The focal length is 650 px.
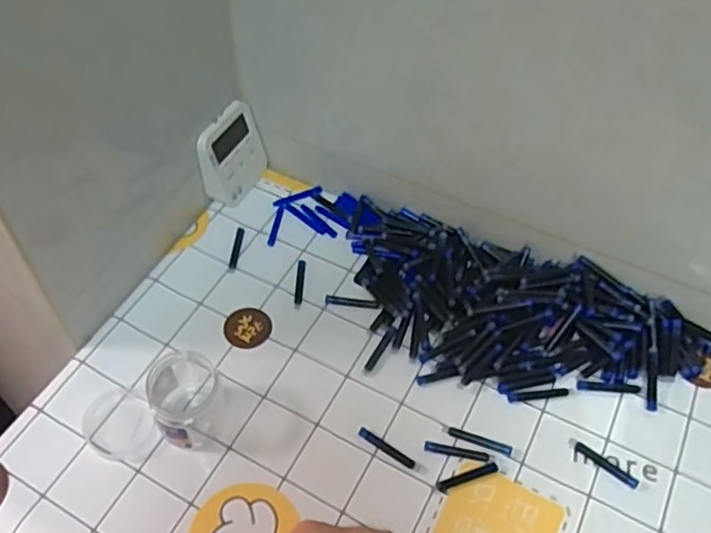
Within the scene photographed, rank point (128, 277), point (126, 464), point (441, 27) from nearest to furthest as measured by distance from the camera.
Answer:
point (126, 464), point (441, 27), point (128, 277)

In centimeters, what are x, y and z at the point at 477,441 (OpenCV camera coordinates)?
(9.0, 13.1, 49.3)

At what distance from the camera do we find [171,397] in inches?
19.23

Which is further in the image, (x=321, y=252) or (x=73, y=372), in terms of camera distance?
(x=321, y=252)

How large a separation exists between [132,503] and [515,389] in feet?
0.993

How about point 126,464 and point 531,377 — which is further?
point 531,377

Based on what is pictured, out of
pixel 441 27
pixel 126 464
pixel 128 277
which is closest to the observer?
pixel 126 464

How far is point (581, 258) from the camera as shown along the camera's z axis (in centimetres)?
57.2

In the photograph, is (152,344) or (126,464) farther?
(152,344)

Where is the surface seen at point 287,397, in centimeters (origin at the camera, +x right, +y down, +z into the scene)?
(-5.4, 10.3, 50.6)

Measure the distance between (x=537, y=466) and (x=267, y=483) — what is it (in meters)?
0.198

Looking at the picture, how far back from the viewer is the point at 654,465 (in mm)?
493

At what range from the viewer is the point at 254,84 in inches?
24.29

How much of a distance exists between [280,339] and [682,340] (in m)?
0.330

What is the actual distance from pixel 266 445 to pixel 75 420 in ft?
0.483

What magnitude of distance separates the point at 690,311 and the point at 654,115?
0.605ft

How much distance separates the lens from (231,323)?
0.547 m

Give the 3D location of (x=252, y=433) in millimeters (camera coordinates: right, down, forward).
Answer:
(-79, 127, 485)

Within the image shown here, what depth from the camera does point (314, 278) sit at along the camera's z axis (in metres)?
0.583

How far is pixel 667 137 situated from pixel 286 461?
351mm

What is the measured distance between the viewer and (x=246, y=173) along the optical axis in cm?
64.4

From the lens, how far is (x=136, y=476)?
45.7 centimetres

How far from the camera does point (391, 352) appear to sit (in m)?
0.537
